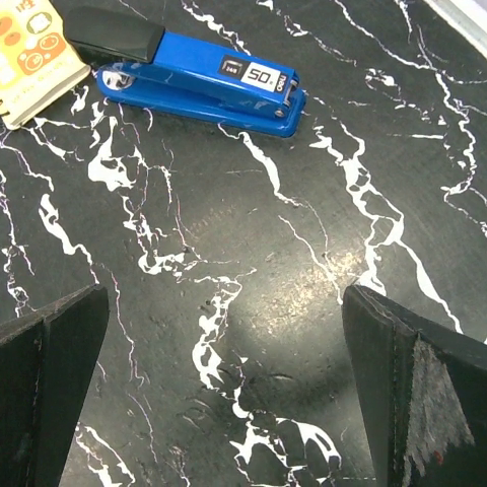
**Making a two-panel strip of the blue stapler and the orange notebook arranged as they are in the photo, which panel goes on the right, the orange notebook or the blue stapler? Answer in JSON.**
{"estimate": "the blue stapler"}

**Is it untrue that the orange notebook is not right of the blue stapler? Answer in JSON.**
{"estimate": "no"}

